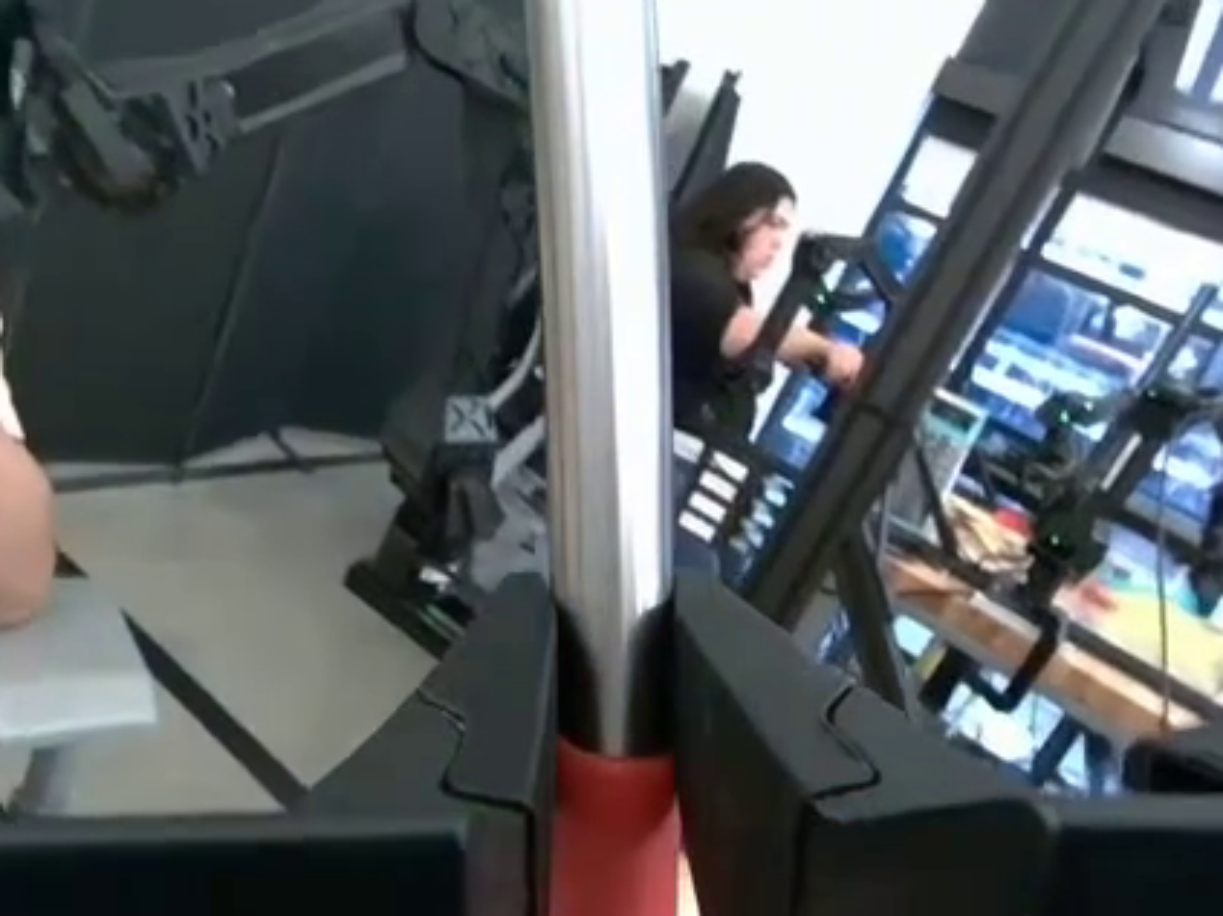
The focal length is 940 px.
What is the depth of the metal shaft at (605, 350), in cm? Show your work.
Real size ≈ 1.2 cm
Edge pixels: (544, 354), (663, 348)
Size in the image = √((663 − 544)² + (354 − 348)²) = 119 px
Depth = focal length × real size ÷ size in the image = 940 × 1.2 ÷ 119 = 9.5 cm
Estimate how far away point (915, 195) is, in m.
3.61
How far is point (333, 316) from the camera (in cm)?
299.2
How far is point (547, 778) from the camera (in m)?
0.07
